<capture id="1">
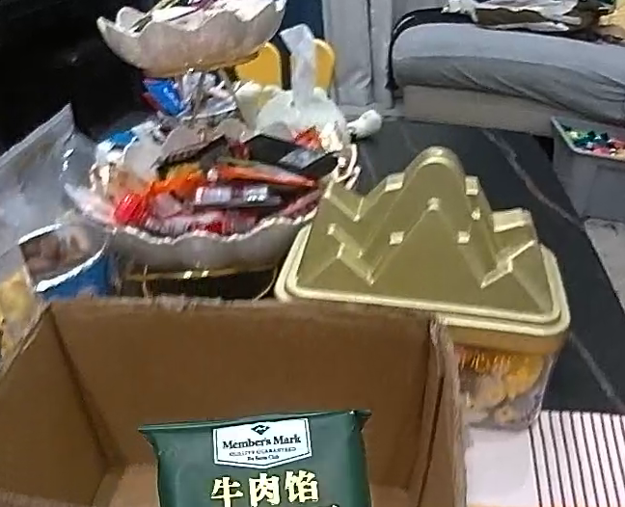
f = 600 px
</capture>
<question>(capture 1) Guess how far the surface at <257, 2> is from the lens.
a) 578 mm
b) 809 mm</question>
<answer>a</answer>
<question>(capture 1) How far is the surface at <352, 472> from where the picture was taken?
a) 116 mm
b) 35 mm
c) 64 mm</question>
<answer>a</answer>
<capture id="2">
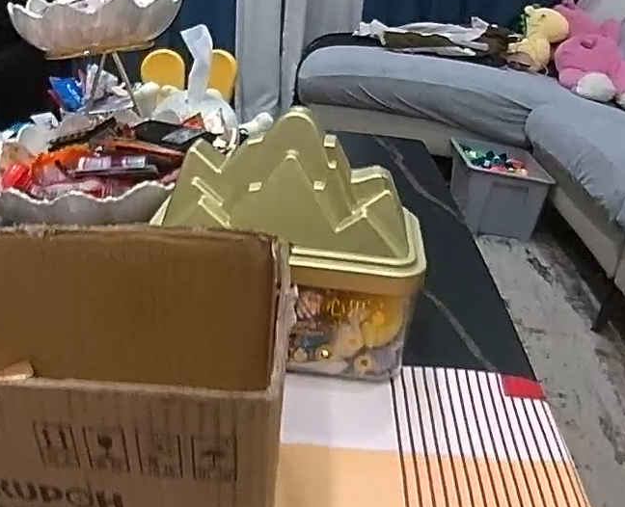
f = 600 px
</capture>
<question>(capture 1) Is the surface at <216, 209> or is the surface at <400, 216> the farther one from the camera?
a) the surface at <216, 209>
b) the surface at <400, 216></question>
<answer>a</answer>
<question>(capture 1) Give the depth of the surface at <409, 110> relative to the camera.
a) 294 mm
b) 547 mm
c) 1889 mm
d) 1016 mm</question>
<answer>c</answer>
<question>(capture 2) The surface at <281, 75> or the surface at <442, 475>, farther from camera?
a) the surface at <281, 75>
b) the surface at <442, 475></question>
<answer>a</answer>
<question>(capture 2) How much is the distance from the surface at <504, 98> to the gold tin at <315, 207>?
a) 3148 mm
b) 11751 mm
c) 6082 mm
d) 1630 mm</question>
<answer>d</answer>
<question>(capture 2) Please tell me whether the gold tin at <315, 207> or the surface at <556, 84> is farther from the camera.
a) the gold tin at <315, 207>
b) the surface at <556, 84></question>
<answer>b</answer>
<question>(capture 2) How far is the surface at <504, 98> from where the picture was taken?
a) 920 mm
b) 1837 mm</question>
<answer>b</answer>
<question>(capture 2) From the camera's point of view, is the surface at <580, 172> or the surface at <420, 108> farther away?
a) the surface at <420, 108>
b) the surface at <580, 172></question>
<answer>a</answer>
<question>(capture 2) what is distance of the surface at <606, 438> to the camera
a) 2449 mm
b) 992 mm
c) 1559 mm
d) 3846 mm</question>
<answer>b</answer>
